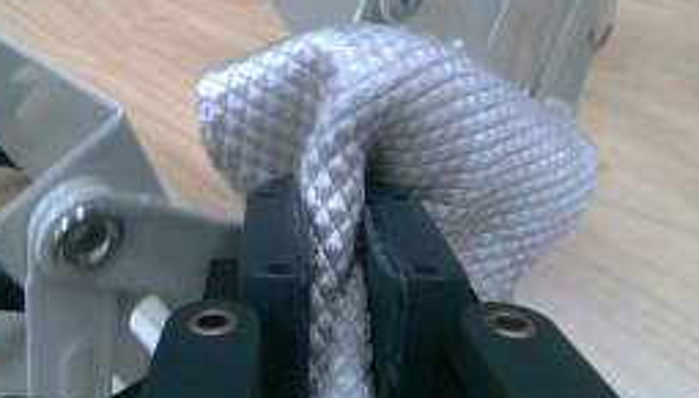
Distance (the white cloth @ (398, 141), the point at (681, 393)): 15.1cm.
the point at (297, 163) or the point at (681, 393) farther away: The point at (681, 393).
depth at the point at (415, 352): 7.9cm.
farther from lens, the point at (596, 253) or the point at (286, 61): The point at (596, 253).
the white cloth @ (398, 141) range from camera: 10.7cm.
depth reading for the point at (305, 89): 11.2cm.
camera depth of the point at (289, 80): 11.2cm.
